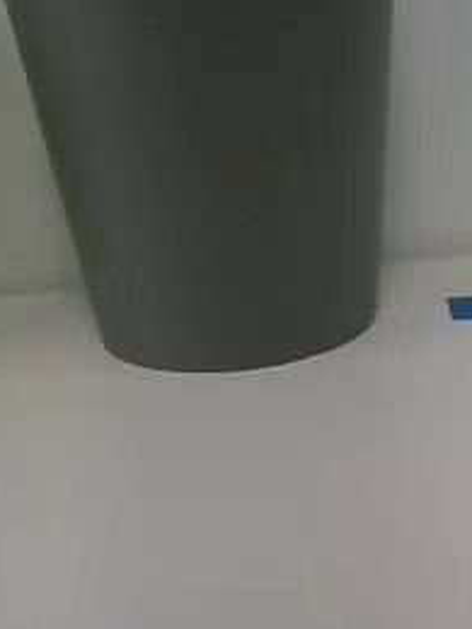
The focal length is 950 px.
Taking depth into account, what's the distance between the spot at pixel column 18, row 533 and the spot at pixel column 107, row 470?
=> 5.3cm.
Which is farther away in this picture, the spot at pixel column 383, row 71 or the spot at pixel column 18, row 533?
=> The spot at pixel column 383, row 71.
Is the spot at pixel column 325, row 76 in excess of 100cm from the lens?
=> No.
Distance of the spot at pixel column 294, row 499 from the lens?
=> 35.0cm.
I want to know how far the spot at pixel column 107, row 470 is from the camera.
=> 38.8cm.
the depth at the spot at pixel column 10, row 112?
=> 61.7cm.
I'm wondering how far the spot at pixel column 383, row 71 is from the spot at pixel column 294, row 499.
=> 23.3cm.
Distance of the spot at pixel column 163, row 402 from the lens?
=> 45.2cm.
